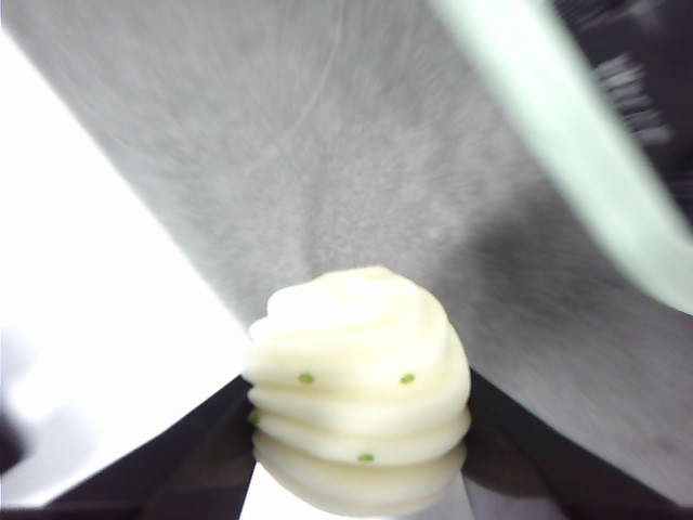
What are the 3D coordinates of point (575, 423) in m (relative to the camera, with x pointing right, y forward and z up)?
(0.101, 0.226, -0.076)

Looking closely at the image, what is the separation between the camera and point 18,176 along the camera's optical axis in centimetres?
22.7

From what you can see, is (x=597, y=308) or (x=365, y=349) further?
(x=597, y=308)

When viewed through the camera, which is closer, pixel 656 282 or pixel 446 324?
pixel 446 324

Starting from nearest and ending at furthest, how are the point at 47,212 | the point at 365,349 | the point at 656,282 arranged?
the point at 365,349 < the point at 656,282 < the point at 47,212

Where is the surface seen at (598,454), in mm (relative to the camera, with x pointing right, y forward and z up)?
(112, 227, -91)

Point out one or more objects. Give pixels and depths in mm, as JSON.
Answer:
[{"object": "swirl bun", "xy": [357, 379], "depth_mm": 84}]

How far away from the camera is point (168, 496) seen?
0.231 feet

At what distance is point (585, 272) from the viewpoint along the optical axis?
0.706 feet

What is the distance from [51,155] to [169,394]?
0.124 meters

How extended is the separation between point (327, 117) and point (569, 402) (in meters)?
0.169

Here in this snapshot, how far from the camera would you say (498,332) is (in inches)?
8.75

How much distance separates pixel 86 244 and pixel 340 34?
150 mm

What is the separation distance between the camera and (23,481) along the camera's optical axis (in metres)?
0.250

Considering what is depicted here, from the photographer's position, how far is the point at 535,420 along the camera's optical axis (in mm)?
90

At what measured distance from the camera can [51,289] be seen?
0.233 m

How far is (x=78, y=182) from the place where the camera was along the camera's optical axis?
226mm

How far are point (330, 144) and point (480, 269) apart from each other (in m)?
0.087
